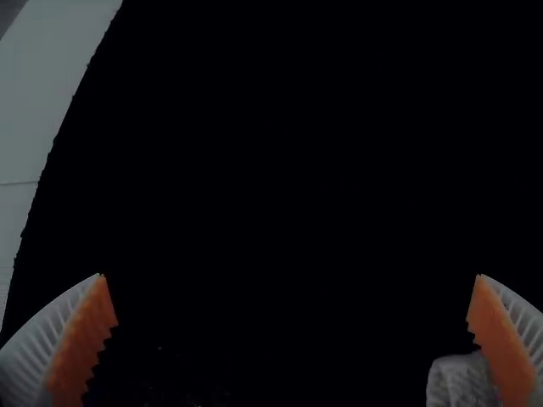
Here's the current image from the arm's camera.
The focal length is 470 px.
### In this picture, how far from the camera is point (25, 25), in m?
Approx. 0.418 metres.

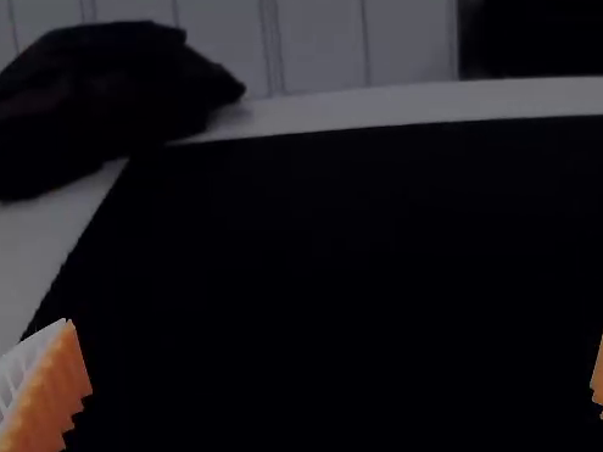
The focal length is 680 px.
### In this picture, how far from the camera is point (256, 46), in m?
Approx. 3.427 metres.

